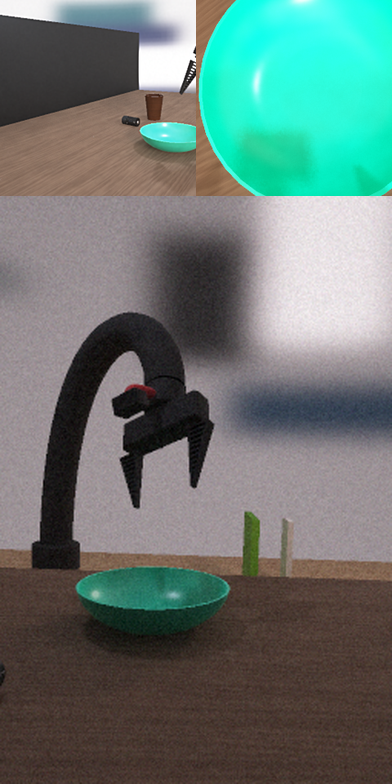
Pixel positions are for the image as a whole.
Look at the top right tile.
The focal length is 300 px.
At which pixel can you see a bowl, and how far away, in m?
(321, 87), 0.249 m

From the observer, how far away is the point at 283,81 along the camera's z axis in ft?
0.85

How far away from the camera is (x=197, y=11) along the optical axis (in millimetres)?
300

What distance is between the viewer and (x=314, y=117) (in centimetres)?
24.9

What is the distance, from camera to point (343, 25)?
242 millimetres
